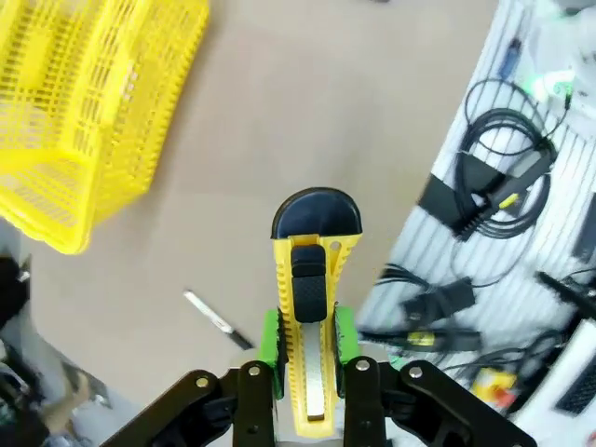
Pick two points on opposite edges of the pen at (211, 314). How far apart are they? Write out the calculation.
Actual size ≈ 13.5 cm
Opposite edges: (184, 291), (249, 348)
Size in pixels = √((249 - 184)² + (348 - 291)²) = 86 px
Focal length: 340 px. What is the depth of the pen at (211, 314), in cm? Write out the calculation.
Distance = focal length · actual size / size in pixels = 340 · 13.5 / 86 = 53.4 cm
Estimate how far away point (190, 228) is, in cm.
47.0
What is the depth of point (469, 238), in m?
0.569
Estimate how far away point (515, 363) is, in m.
0.583
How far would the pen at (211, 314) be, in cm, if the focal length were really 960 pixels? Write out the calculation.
Distance = focal length · actual size / size in pixels = 960 · 13.5 / 86 = 150.7 cm
